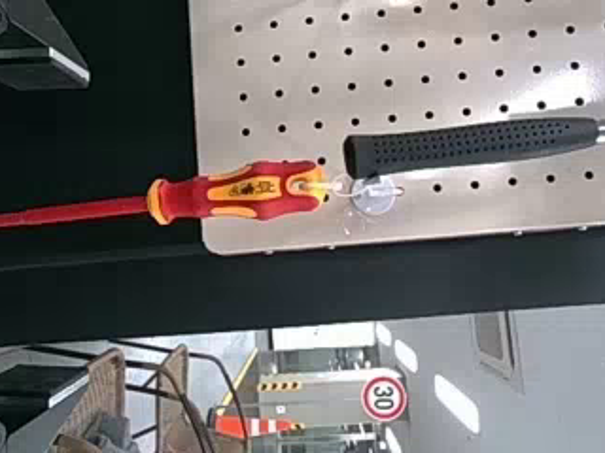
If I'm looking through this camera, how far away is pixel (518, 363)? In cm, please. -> Roughly 214 centimetres.
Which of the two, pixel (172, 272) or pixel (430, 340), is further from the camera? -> Pixel (430, 340), I'd say.
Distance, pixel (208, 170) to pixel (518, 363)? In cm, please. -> I'd say 229 centimetres.
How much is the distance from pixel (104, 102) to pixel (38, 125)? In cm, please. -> Roughly 6 centimetres.
